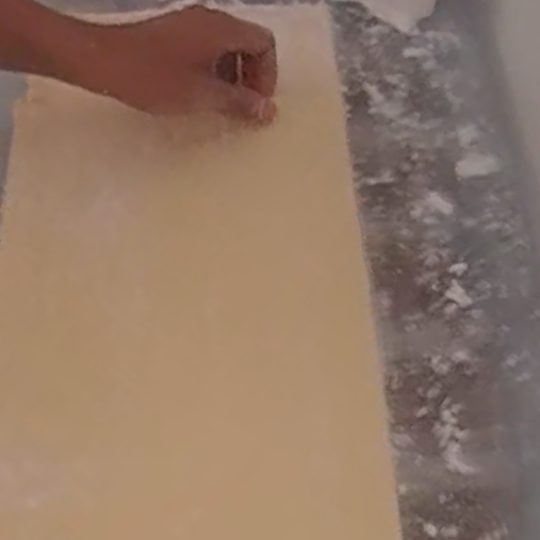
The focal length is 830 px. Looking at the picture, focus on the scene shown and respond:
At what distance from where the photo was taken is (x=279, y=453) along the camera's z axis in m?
0.456

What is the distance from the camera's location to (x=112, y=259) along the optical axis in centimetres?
51.6

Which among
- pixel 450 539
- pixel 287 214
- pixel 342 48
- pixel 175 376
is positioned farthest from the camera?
pixel 342 48

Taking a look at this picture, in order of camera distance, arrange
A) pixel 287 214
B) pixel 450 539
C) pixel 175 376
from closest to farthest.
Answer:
1. pixel 450 539
2. pixel 175 376
3. pixel 287 214

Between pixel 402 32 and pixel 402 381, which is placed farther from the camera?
pixel 402 32

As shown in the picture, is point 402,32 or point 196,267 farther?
point 402,32

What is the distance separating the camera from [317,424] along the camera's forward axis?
465 millimetres

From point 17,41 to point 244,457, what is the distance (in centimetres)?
27.0

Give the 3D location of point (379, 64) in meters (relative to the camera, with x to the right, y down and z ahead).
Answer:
(0.082, -0.154, 0.614)

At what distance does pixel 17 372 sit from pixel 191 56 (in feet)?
0.715

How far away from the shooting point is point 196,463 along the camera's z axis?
0.452 metres

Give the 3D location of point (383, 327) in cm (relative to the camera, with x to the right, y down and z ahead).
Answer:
(6.8, 3.4, 49.8)

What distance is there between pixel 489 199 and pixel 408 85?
11.5 centimetres

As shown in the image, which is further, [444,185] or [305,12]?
[305,12]

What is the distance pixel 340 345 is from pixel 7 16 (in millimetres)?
272

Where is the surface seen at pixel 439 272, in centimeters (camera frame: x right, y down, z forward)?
(10.6, 0.1, 51.8)

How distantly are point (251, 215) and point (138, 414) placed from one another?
0.149 m

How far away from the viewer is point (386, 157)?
0.566m

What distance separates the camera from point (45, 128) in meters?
0.558

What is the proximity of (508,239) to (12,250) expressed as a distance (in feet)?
1.024

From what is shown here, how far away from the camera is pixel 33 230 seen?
1.706ft

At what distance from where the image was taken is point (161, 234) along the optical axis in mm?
527

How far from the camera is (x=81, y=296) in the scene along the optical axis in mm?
502
